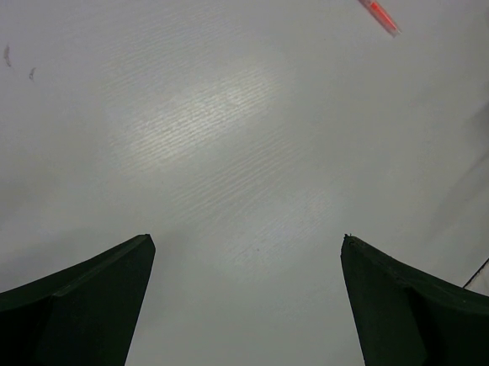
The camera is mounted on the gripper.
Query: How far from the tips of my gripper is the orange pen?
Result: 358 mm
